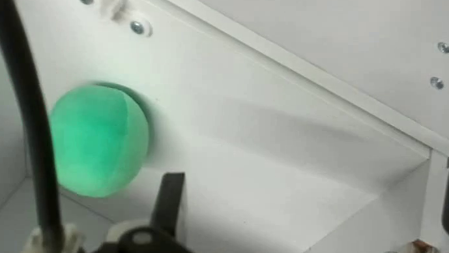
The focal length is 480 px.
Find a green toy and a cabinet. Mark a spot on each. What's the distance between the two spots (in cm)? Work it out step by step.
Green toy: pixel (100, 140), depth ≈ 26.5 cm
Cabinet: pixel (233, 121), depth ≈ 27.7 cm
Difference in the image plane ≈ 7.4 cm
Depth difference = 27.7 - 26.5 = 1.2 cm
Straight-line distance = √(difference in the image plane² + depth difference²) = √(7.4² + 1.2²) = 7.5 cm
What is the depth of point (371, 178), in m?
0.27
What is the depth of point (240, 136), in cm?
28.4
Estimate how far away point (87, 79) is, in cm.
30.3
